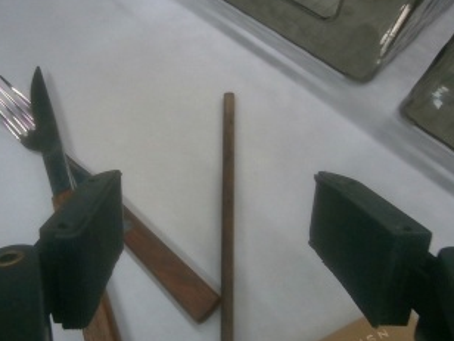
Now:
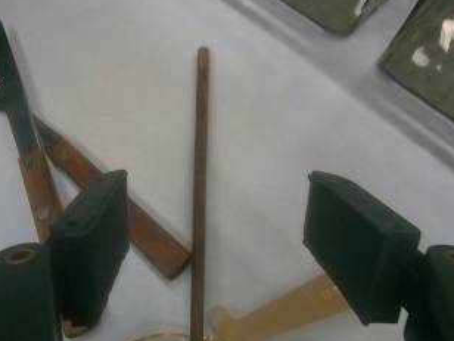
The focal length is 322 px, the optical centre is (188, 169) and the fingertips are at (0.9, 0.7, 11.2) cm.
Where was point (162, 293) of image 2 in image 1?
[191, 336]
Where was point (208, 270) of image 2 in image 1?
[237, 314]
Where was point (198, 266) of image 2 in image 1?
[227, 309]
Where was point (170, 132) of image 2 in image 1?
[197, 173]
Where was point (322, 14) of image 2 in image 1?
[341, 61]
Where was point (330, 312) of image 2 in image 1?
out of view
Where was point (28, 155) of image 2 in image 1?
[61, 194]
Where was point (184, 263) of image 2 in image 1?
[213, 306]
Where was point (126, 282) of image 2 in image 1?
[153, 323]
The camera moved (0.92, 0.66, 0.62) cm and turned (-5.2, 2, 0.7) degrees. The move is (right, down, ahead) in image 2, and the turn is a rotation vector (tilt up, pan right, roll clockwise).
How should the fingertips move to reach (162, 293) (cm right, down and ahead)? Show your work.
In image 1: (191, 336)
Lens distortion: small
With the camera's turn undone = (191, 336) rotated by (5.2, -2, -0.7) degrees = (182, 301)
Shift in x = 182 − 162 = 20 px
Pixels from centre = 182 − 188 = -6 px
Depth = (focal length × move right − pixels from centre × move ahead) / shift = (322 × 0.92 − (-6) × 0.62) / 20 = (296.24 − (-3.72)) / 20 = 299.96 / 20 = 15.0 cm
Right of the camera = (x − centre x) × depth / focal length = (162 − 188) × 15.0 / 322 = -1.2 cm
Down from the camera = (y − centre y) × depth / focal length = (293 − 169) × 15.0 / 322 = 5.8 cm
Offset = (right, down, depth) − fingertips = (-1.2, 5.8, 15.0) − (0.9, 0.7, 11.2) = (-2.1, 5.1, 3.8) cm
Between the fingers? no
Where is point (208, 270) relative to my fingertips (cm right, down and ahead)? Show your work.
In image 1: (237, 314)
Lens distortion: small
With the camera's turn undone = (237, 314) rotated by (5.2, -2, -0.7) degrees = (226, 279)
Shift in x = 226 − 208 = 18 px
Pixels from centre = 226 − 188 = 38 px
Depth = (focal length × move right − pixels from centre × move ahead) / shift = (322 × 0.92 − 38 × 0.62) / 18 = (296.24 − 23.56) / 18 = 272.68 / 18 = 15.1 cm
Right of the camera = (x − centre x) × depth / focal length = (208 − 188) × 15.1 / 322 = 0.9 cm
Down from the camera = (y − centre y) × depth / focal length = (270 − 169) × 15.1 / 322 = 4.7 cm
Offset = (right, down, depth) − fingertips = (0.9, 4.7, 15.1) − (0.9, 0.7, 11.2) = (0.0, 4.0, 3.9) cm
Between the fingers? no
